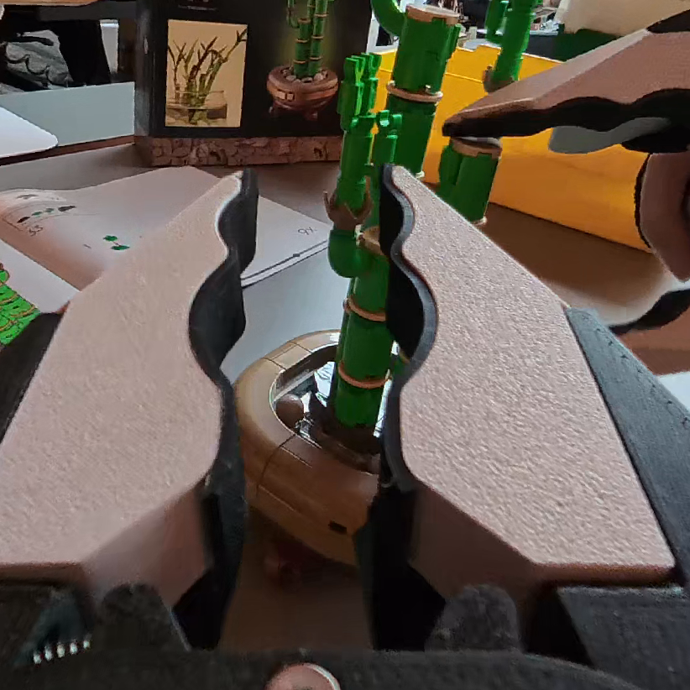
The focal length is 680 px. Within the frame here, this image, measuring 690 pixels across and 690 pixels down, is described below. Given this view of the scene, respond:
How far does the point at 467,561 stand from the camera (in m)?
0.072

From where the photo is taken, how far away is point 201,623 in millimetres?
225

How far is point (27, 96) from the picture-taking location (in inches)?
25.14

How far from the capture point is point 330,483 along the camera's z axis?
21.7 cm

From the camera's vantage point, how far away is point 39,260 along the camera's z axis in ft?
1.284

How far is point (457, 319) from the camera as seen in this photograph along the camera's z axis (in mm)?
94

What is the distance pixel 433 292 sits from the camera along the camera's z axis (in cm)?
9.8

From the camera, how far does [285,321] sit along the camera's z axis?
1.256ft
